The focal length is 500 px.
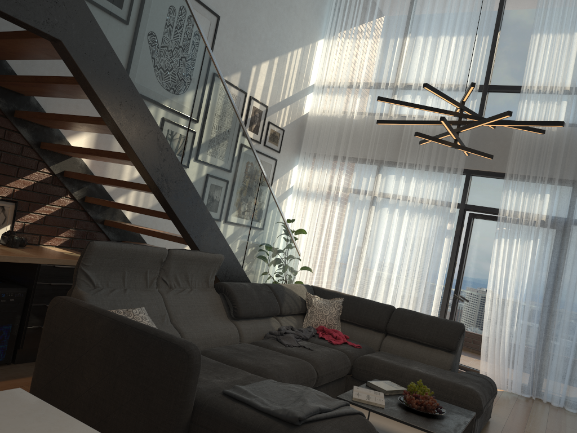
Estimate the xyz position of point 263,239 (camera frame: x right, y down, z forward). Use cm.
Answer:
(-24, 22, 474)

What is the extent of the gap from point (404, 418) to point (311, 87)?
548 cm

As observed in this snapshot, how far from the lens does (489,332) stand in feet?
18.2

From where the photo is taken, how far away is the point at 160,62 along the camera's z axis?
3.32 metres

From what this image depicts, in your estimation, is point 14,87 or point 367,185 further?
point 367,185

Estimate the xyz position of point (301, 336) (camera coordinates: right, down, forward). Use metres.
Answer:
(0.11, 1.00, 4.14)

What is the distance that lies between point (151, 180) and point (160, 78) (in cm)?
68

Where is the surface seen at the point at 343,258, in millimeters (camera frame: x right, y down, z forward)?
(748, 571, 6802)

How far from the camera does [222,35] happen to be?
18.1 ft

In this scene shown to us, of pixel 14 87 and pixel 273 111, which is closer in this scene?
pixel 14 87

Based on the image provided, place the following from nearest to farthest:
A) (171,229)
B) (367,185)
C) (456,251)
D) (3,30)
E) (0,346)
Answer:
(0,346) < (3,30) < (171,229) < (456,251) < (367,185)

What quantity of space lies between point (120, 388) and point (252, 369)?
0.86 m

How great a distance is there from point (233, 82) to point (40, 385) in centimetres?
405

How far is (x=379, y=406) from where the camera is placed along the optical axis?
9.72 feet

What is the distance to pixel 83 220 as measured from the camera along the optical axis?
172 inches

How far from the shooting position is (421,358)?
172 inches

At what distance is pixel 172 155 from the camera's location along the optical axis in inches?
137

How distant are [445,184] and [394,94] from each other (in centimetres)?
149

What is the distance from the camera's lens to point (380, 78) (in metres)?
6.90

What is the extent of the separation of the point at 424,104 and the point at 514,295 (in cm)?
260

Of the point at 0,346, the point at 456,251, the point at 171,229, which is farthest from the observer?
the point at 456,251

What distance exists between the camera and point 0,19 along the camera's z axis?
3.51 m

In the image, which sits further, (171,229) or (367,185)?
(367,185)
